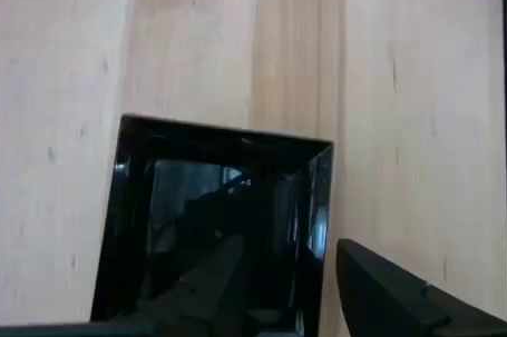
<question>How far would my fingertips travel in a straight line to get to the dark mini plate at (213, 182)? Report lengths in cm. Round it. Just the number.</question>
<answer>3</answer>
